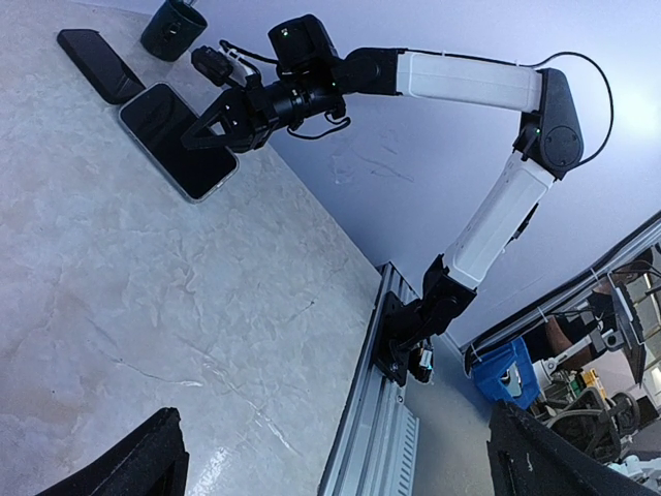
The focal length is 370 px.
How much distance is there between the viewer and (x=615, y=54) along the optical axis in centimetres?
48.1

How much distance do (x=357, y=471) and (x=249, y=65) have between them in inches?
18.20

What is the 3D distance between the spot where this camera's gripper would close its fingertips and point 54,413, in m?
0.187

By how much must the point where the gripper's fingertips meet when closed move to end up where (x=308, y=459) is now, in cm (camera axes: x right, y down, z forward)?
(-2.2, 14.1, 20.0)

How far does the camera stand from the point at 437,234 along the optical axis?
0.714 m

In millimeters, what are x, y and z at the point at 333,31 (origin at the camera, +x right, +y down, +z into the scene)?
(3, -414, 612)

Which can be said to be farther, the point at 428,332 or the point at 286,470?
the point at 428,332

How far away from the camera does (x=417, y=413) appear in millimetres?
479

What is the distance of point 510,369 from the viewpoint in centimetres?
78.8

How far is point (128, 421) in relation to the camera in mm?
198

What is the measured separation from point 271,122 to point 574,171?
22.81 inches

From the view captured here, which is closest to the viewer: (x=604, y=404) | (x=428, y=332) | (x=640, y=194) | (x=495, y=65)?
(x=495, y=65)

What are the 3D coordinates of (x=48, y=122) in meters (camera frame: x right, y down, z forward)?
(-0.275, -0.122, 0.264)

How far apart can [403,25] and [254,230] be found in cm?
46.9

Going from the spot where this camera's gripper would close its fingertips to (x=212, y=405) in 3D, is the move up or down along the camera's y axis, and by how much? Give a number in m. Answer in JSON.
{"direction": "down", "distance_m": 0.072}

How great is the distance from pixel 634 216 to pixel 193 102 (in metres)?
0.874

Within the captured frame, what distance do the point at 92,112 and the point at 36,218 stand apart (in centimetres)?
17.0

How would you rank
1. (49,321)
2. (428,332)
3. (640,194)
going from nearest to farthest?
(49,321) < (428,332) < (640,194)

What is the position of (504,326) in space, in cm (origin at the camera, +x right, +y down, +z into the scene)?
(38.6, 17.2, 74.1)

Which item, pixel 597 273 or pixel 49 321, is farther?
pixel 597 273

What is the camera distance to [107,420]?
0.186 metres

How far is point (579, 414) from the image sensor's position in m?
1.635

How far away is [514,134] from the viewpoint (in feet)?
1.980

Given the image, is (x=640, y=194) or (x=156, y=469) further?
(x=640, y=194)

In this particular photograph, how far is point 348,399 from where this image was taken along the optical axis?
39.4 centimetres

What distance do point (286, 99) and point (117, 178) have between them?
0.207m

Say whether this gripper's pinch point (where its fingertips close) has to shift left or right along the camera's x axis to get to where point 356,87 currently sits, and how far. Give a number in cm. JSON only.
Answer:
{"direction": "right", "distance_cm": 2.9}
